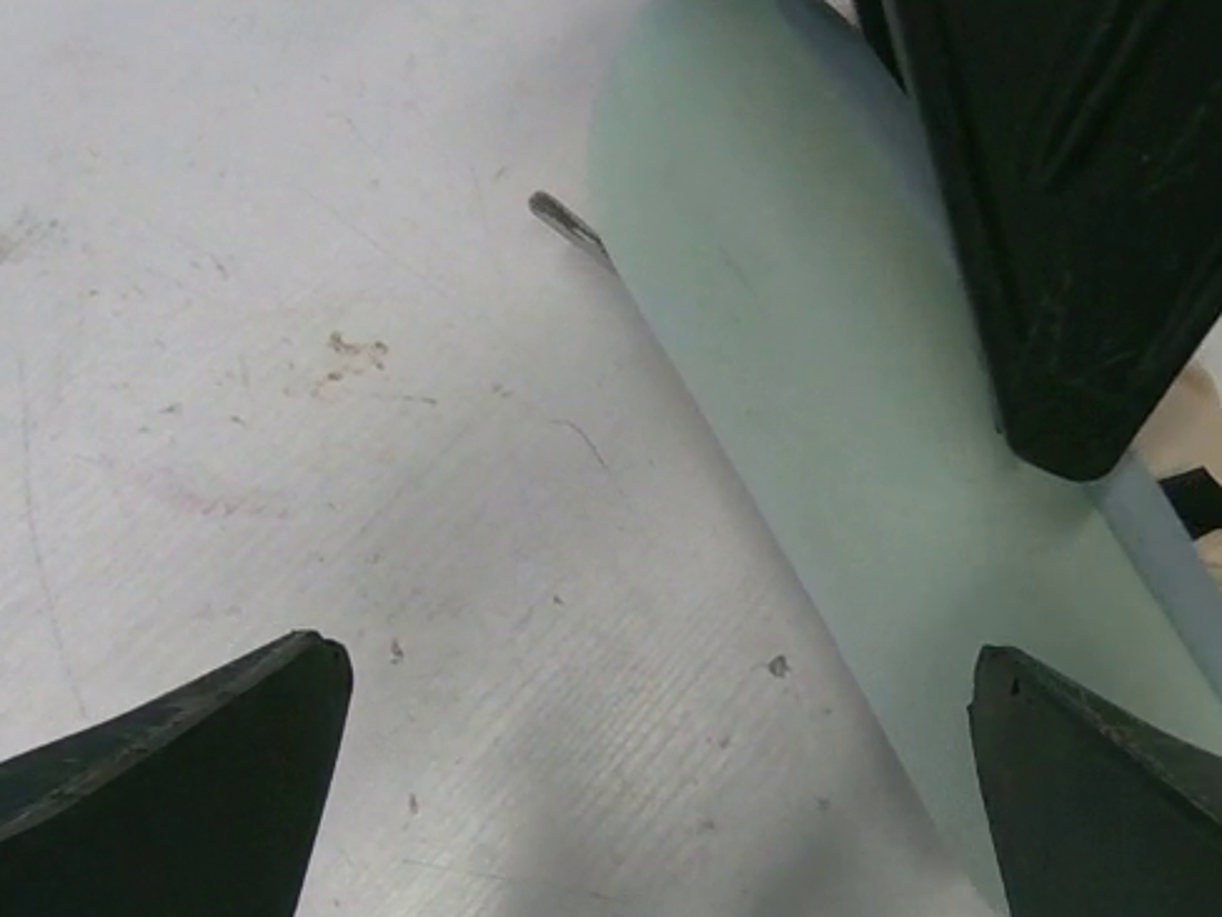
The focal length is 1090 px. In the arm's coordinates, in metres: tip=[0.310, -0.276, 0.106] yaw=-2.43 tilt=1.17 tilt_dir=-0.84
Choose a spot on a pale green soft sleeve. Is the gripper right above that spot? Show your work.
Pale green soft sleeve: at (765, 201)
Spot straight below the gripper: (684, 735)
Error right in the image ≈ 0.016 m
Error up in the image ≈ 0.072 m
Image right, in the arm's axes = (cos(yaw), sin(yaw)) = (cos(-2.43), sin(-2.43)) = (-0.757, -0.653)
Image up, in the arm's axes = (-sin(yaw), cos(yaw)) = (0.653, -0.757)
Move = error right × image right + error up × image up = 0.016 × (-0.757, -0.653) + 0.072 × (0.653, -0.757) = (0.035, -0.065) m
Target = tip + move = (0.310, -0.276) + (0.035, -0.065) = (0.345, -0.341) m
Length of the move = √(0.035² + (-0.065)²) = 0.074 m
Lined up (within 0.02 m)? 0.074 ≥ 0.02, so no
